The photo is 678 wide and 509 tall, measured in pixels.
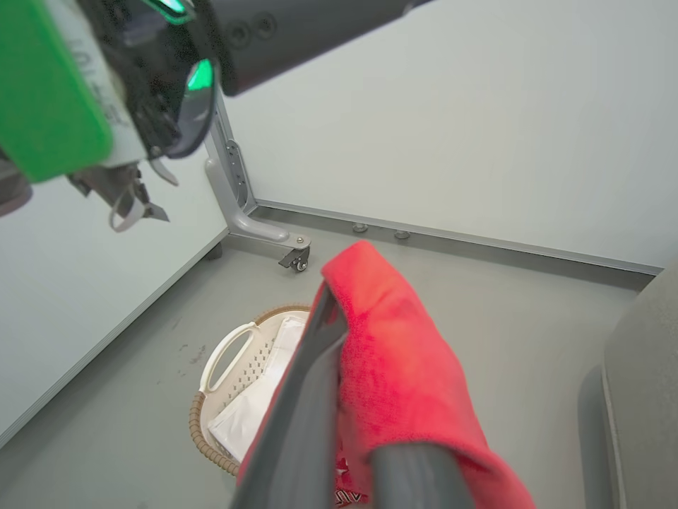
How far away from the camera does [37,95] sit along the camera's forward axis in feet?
0.202

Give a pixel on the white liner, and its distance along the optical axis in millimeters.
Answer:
(248, 414), 467 millimeters

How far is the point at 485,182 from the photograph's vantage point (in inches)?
24.86

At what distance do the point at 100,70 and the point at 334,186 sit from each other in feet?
2.376

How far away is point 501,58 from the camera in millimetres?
506

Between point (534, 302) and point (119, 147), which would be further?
point (534, 302)

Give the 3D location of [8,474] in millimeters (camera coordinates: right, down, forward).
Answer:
(-512, 340, 507)

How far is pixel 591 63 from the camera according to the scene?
46.5 cm

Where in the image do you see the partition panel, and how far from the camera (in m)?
(454, 141), 0.609 m

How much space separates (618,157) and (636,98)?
88 mm

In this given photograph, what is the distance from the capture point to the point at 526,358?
57.2 cm

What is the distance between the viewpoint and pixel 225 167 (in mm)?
863

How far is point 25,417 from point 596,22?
0.974 meters

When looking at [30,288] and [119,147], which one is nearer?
[119,147]

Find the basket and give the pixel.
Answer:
[221, 357]

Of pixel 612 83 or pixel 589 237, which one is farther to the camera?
pixel 589 237

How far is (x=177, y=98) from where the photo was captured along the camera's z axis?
83 mm

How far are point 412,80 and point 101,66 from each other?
1.957 ft

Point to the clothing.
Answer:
[397,353]

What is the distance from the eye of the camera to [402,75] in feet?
1.890

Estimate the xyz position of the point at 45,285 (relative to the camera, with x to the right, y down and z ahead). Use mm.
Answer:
(-424, 46, 489)
